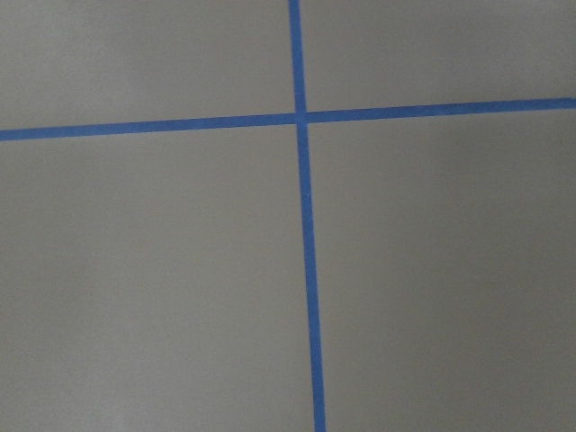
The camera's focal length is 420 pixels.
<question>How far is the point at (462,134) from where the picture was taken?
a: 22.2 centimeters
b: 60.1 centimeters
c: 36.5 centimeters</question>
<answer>c</answer>
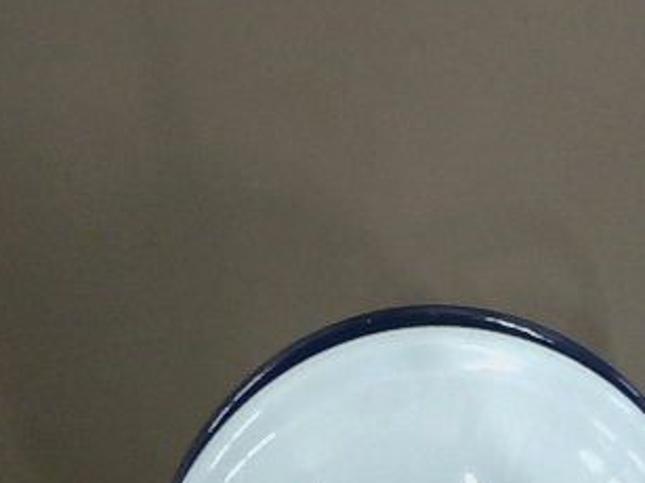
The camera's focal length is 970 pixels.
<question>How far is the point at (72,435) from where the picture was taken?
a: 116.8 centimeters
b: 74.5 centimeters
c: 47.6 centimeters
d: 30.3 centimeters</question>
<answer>d</answer>
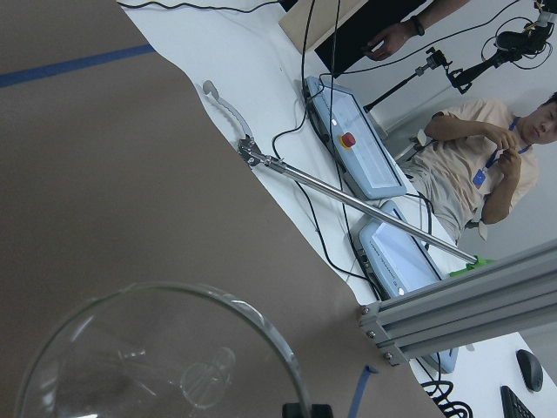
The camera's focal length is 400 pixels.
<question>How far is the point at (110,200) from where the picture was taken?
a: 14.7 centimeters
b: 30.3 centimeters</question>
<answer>b</answer>
